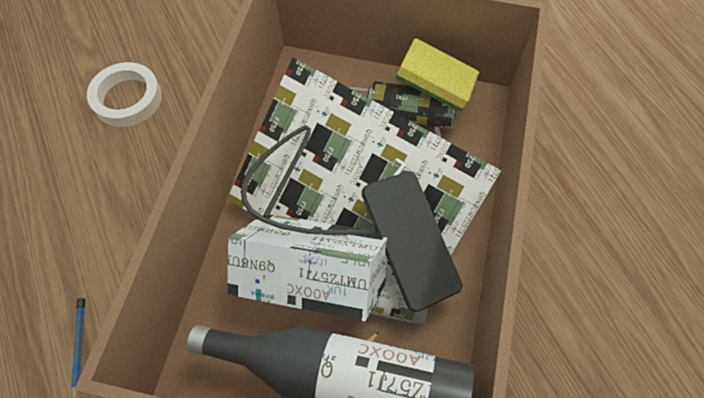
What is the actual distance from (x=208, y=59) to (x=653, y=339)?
0.782m

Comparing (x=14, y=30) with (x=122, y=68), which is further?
(x=14, y=30)

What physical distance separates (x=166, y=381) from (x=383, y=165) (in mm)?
383

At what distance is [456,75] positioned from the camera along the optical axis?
30.80 inches

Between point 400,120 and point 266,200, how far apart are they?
0.209 metres

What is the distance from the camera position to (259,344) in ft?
1.907

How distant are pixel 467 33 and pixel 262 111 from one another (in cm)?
33.2

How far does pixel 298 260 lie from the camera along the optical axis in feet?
1.951

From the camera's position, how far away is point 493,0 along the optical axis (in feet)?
2.439

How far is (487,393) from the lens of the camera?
547mm

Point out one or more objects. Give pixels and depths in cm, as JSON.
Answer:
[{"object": "phone", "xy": [412, 240], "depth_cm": 65.6}, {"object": "can", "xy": [413, 104], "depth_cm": 80.3}, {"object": "pencil", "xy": [77, 346], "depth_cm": 70.7}]

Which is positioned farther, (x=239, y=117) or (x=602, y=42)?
(x=602, y=42)

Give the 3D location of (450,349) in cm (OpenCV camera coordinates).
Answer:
(12.7, 19.3, 70.3)

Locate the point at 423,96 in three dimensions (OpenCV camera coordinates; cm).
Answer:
(10.3, -14.9, 80.3)

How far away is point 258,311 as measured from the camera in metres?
0.729

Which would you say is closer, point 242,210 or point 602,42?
point 242,210

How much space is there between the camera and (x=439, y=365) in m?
0.551

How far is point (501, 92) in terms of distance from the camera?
0.881m
